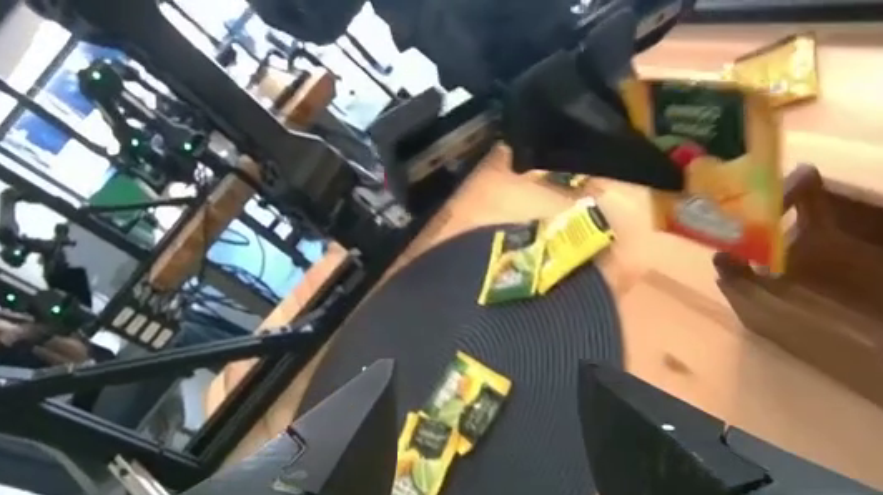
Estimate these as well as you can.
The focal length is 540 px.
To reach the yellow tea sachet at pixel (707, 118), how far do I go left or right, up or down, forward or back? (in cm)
Go 8.6 centimetres to the right, 4.7 centimetres up and 11.4 centimetres forward.
